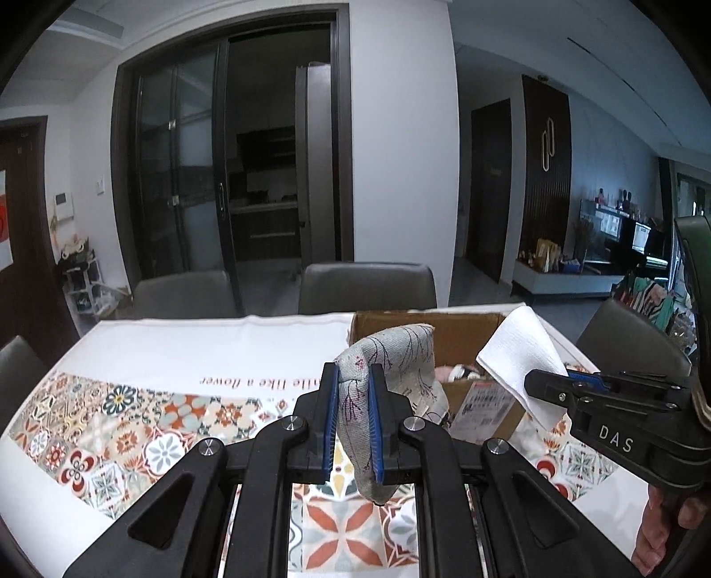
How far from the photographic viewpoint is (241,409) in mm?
403

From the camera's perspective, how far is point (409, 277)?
0.72 metres

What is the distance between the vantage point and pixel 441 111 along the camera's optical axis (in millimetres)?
1126

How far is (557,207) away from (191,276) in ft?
9.86

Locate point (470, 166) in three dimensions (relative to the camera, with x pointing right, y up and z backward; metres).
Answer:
(1.547, 1.776, -3.031)

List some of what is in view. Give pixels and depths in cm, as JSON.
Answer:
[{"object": "open cardboard box", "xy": [449, 331], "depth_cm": 39.1}, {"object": "grey fabric pouch", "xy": [391, 360], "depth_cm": 13.3}]

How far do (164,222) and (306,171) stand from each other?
3.196ft

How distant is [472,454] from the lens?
6.2cm

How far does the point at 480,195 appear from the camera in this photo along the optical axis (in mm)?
2939

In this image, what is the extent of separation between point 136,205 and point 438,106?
1919 millimetres

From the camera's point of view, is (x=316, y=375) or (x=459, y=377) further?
(x=316, y=375)

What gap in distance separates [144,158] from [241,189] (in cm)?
213.6

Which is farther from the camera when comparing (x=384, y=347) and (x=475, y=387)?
(x=475, y=387)

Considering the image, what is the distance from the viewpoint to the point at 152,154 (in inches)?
46.49

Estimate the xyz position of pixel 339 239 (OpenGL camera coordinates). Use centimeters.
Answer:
(-6.9, 34.2, -146.9)

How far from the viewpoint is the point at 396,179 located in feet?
4.25

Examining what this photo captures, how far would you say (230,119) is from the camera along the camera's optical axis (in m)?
2.66

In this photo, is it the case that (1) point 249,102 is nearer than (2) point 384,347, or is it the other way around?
(2) point 384,347
